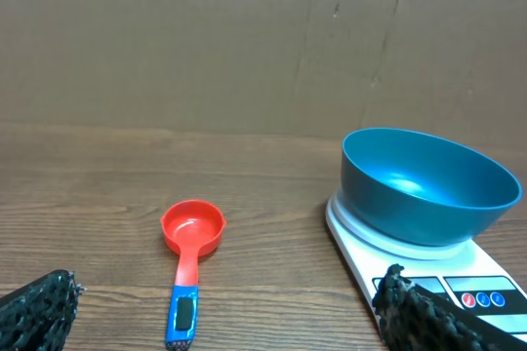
**Align with the blue bowl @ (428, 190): left or right?**
right

**Which direction and how far sideways to align the fingertips with the blue handle in cm?**
left 3.9

**Left of the end effector or right of it, where's the white scale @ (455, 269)?**
right

**How much up-down offset separates the blue handle from the TCP's approach line in the tool frame in cm?**
down 13.8

**From fingertips to the red scoop, what's the distance in cm? Leave out the unit.**
26.8

